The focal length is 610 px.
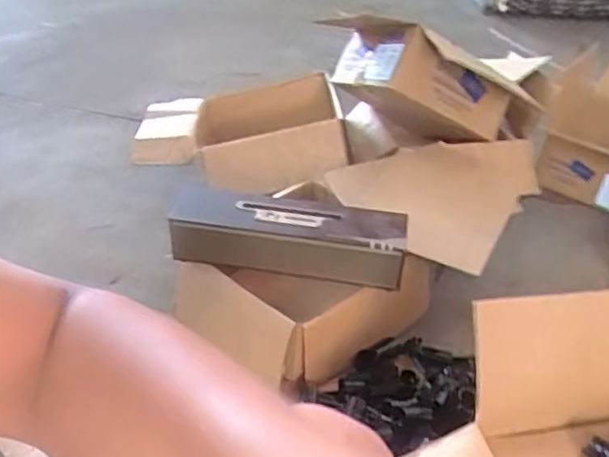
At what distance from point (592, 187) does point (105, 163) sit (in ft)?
3.980

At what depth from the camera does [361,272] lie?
963mm

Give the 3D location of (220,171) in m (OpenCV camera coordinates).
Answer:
(-0.197, -0.133, 1.432)

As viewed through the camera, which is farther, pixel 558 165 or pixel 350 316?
pixel 558 165

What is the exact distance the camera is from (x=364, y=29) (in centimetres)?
150.2

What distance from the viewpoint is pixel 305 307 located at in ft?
3.358

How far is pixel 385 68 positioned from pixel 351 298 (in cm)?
60.2

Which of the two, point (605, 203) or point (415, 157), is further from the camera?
point (605, 203)

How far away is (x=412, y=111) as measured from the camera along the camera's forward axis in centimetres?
143.9

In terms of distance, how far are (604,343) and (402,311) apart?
1.042ft

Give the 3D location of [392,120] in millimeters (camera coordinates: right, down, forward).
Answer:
(222, -273, 1552)

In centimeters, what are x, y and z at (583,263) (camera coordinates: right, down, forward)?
(58.8, 7.3, 129.9)

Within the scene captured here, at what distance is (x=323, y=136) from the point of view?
136.2 cm

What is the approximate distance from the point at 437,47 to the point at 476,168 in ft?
0.910

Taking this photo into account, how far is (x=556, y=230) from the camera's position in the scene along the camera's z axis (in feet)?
4.369

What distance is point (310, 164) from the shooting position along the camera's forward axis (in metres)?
1.357

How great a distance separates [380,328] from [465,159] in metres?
0.466

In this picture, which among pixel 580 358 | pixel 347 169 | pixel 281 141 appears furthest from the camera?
pixel 281 141

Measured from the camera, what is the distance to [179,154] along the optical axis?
1431mm

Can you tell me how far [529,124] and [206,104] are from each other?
84.3 centimetres

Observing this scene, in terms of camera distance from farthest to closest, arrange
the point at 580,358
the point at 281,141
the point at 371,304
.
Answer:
the point at 281,141 > the point at 371,304 > the point at 580,358

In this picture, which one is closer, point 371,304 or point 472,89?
point 371,304

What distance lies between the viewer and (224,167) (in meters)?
1.422
